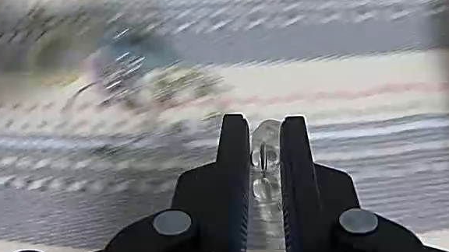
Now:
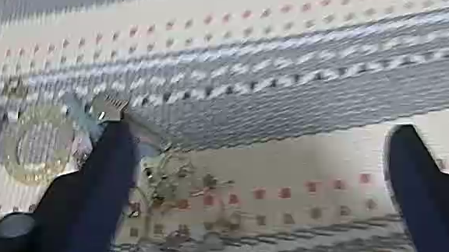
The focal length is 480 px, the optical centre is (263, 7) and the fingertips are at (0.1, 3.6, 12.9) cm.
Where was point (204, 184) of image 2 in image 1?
[201, 91]
